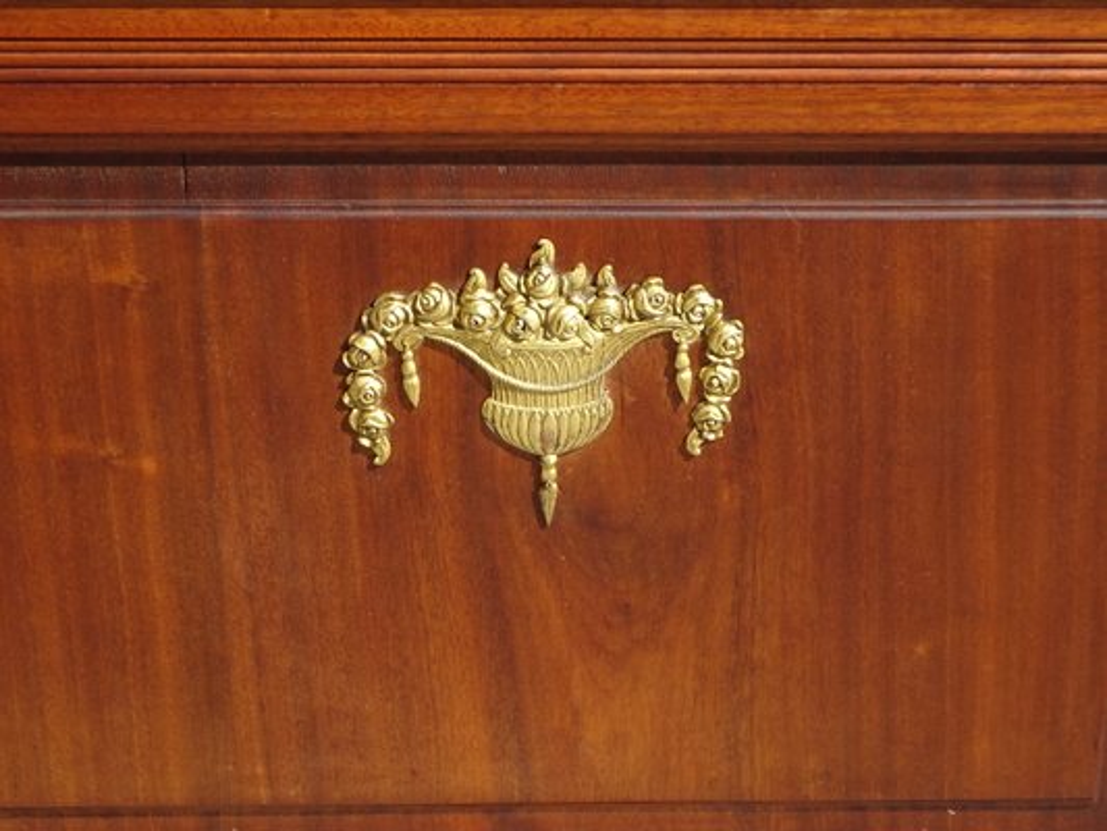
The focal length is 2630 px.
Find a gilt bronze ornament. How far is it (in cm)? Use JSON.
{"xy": [543, 356], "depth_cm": 110.6}
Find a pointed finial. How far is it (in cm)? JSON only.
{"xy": [549, 489], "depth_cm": 113.1}
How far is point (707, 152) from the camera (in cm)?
107.9
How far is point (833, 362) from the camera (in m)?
1.117
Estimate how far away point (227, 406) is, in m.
1.123
